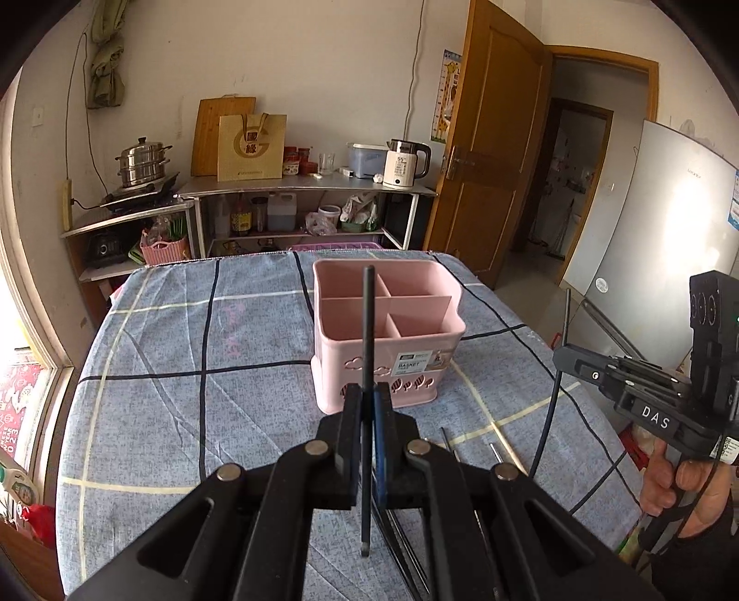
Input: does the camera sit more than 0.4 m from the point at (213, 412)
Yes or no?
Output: no
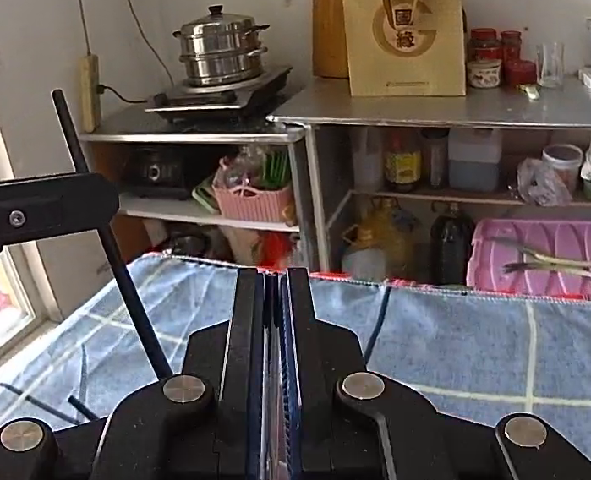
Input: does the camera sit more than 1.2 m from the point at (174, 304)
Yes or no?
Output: no
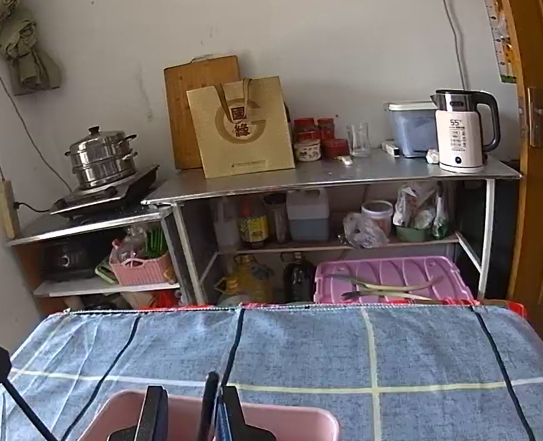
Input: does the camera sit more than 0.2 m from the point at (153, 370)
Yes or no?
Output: yes
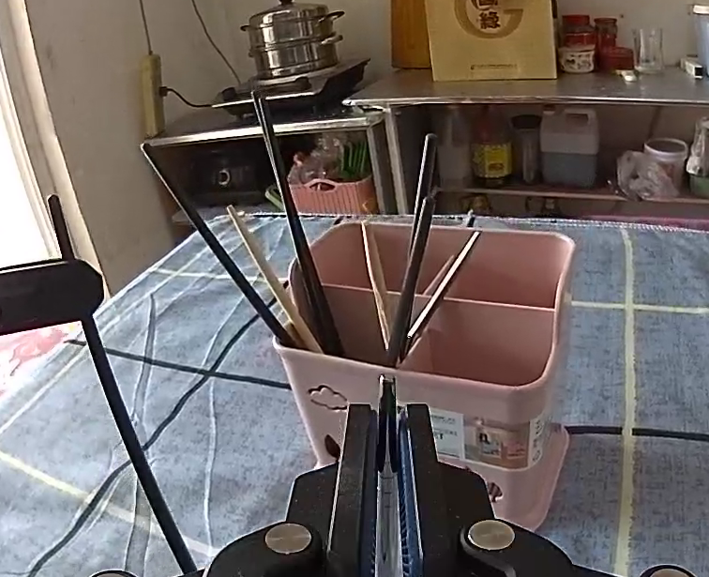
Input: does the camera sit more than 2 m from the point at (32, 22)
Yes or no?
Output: no
